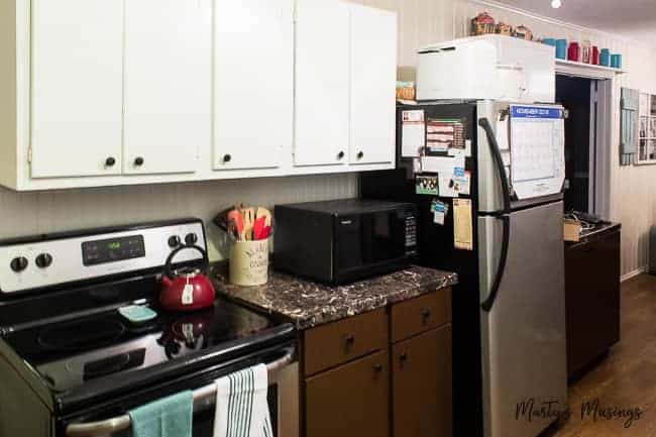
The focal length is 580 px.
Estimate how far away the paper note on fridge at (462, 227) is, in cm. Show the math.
Edges: (463, 198), (462, 249)
True size ~ 21.7 cm
Size in pixels = sqrt((463 - 462)**2 + (249 - 198)**2) = 51 px
Depth = focal length * true size / size in pixels = 580 * 21.7 / 51 = 246.8 cm
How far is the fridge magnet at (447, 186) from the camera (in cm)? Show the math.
Edges: (448, 172), (448, 197)
True size ~ 10.5 cm
Size in pixels = 197 - 172 = 25 px
Depth = focal length * true size / size in pixels = 580 * 10.5 / 25 = 243.6 cm
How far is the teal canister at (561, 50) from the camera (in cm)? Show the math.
Edges: (561, 38), (561, 59)
True size ~ 15.1 cm
Size in pixels = 59 - 38 = 21 px
Depth = focal length * true size / size in pixels = 580 * 15.1 / 21 = 417.0 cm
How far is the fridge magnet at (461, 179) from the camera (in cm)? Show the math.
Edges: (461, 167), (462, 195)
True size ~ 11.6 cm
Size in pixels = sqrt((462 - 461)**2 + (195 - 167)**2) = 28 px
Depth = focal length * true size / size in pixels = 580 * 11.6 / 28 = 240.3 cm
